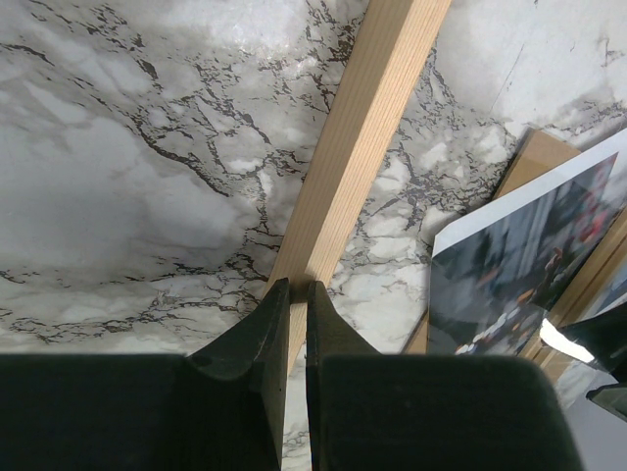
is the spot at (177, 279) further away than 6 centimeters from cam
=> Yes.
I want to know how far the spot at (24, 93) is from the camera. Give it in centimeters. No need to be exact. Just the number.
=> 9
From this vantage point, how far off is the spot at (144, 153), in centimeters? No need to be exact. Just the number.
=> 11
